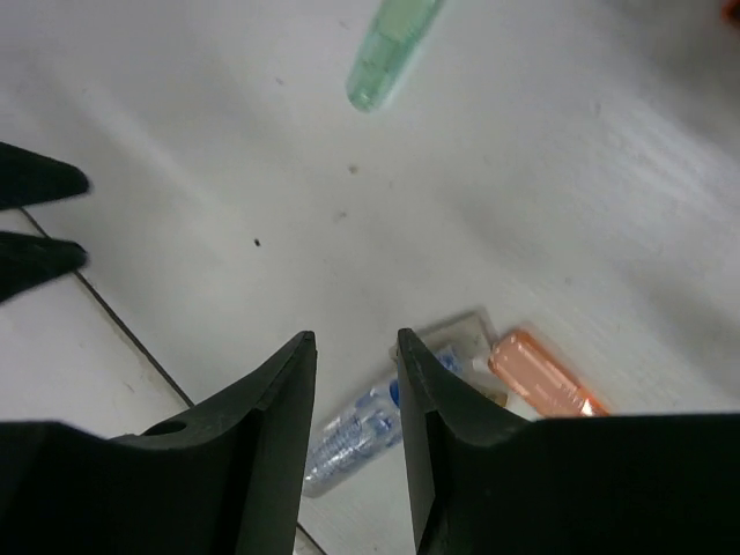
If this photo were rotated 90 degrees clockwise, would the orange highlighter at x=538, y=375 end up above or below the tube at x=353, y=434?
Below.
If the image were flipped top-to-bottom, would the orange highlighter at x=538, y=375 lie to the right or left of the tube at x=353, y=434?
Right.
